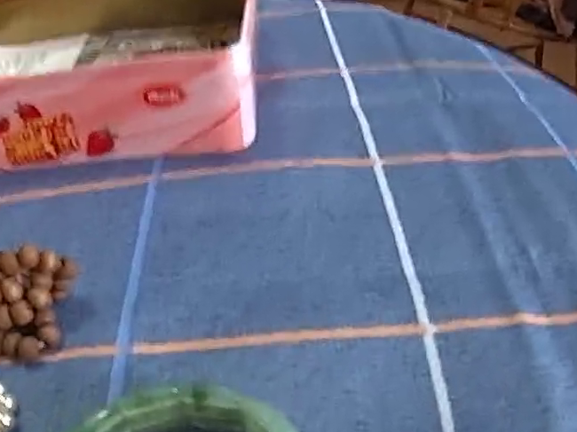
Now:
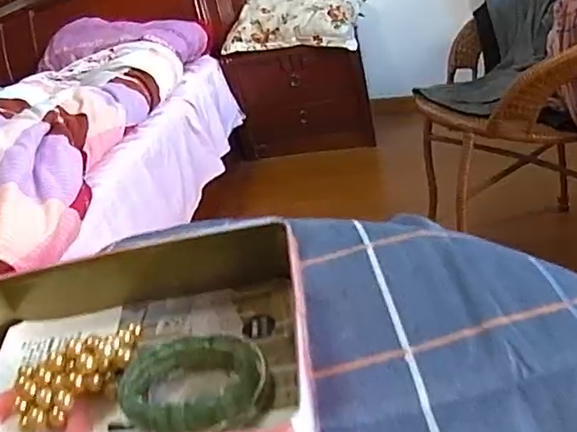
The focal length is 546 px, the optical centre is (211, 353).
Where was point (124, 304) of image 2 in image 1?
[91, 32]
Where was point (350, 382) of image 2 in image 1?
[286, 83]
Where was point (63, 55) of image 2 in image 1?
out of view
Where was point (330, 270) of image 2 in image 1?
[283, 23]
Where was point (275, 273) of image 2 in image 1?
[233, 14]
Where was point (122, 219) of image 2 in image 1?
hidden
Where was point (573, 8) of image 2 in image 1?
out of view
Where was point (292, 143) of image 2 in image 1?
hidden
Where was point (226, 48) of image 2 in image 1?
out of view
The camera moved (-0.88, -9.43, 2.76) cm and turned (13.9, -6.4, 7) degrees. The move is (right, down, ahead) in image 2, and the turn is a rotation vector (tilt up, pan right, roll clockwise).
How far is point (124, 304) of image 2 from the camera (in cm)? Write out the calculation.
Same point in image 1: (91, 32)
Lens distortion: too large to triangulate
Estimated depth ≈ 33.8 cm
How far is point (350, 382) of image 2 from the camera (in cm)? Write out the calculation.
Same point in image 1: (286, 83)
Lens distortion: too large to triangulate
Estimated depth ≈ 25.1 cm
